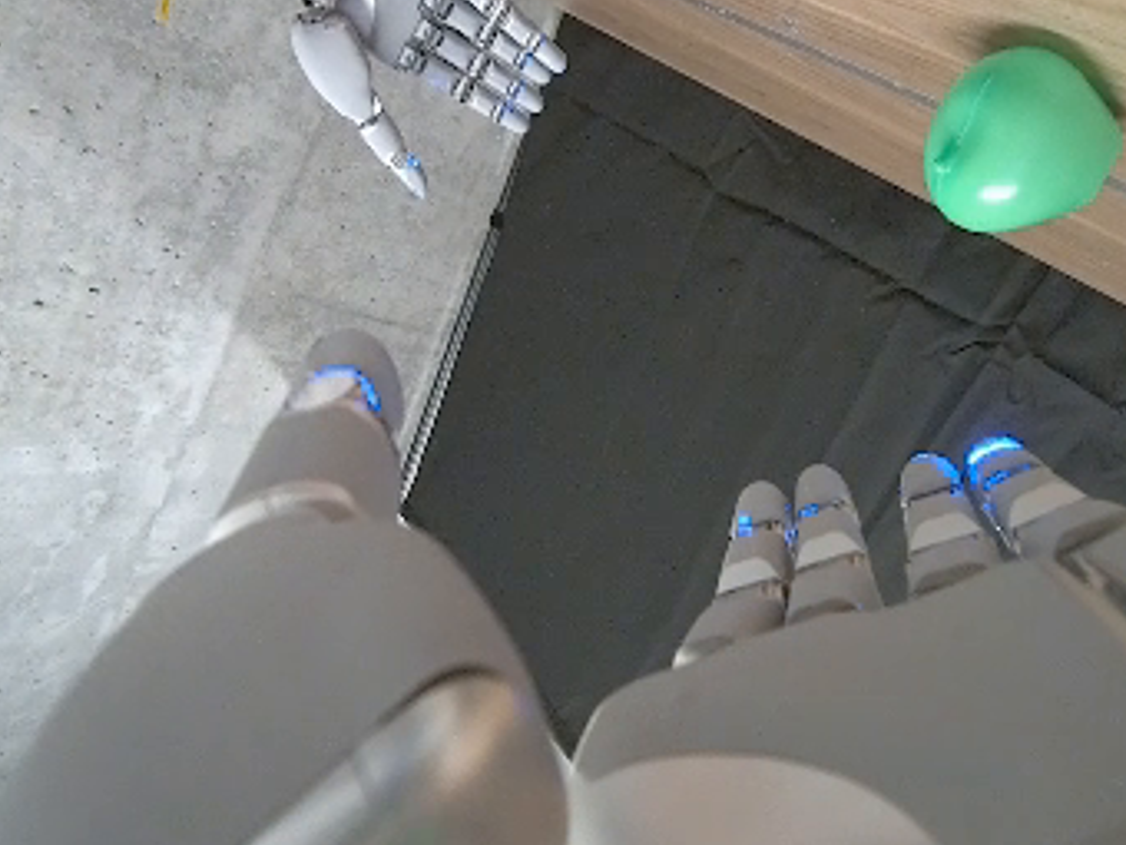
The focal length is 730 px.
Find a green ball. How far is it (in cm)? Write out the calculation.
Pixel: (1021, 154)
Endpoints: (956, 87), (1076, 207)
Size in pixels = √((1076 − 956)² + (207 − 87)²) = 170 px
Real size ≈ 7.1 cm
Depth = focal length × real size / size in pixels = 730 × 7.1 / 170 = 30.5 cm
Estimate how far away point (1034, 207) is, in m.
0.318
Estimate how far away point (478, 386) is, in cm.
127.9
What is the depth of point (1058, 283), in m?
0.711
